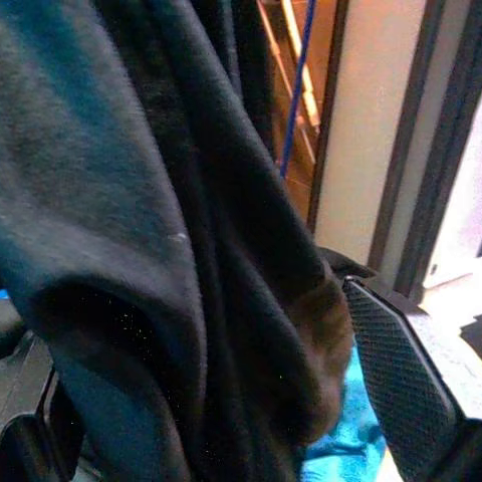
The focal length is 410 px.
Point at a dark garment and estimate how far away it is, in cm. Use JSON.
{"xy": [113, 220], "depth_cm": 6.1}
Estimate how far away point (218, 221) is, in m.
0.078
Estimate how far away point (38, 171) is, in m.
0.063
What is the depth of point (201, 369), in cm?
6.5
